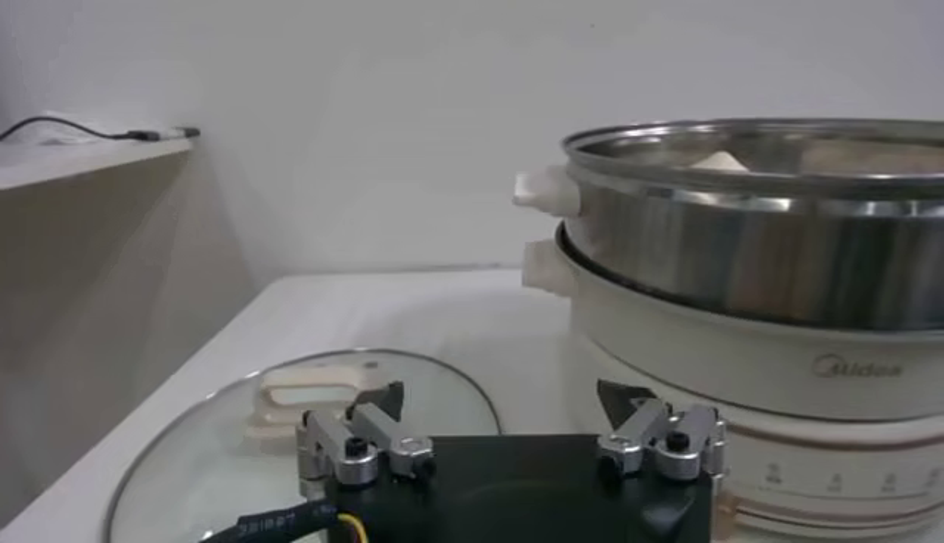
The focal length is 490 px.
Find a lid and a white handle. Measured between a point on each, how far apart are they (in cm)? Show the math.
Lid: at (211, 474), depth ~ 36.8 cm
White handle: at (546, 189), depth ~ 33.1 cm
Difference in the image plane ~ 32.6 cm
Depth difference = 36.8 - 33.1 = 3.7 cm
Straight-line distance = sqrt(difference in the image plane**2 + depth difference**2) = sqrt(32.6**2 + 3.7**2) = 32.8 cm
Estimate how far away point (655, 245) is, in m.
0.266
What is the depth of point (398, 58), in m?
0.646
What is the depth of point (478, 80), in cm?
65.0
